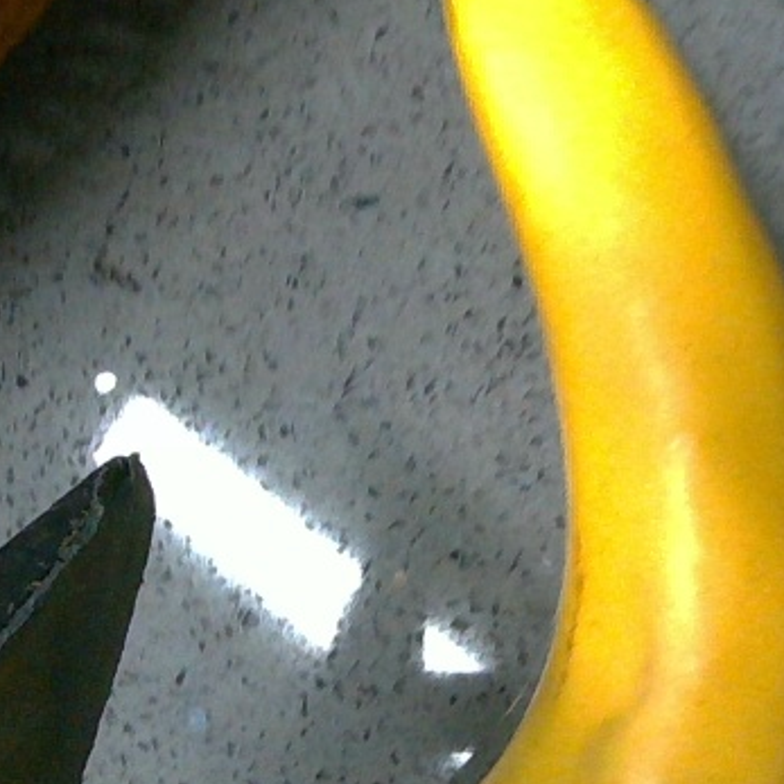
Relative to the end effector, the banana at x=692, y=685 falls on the right.
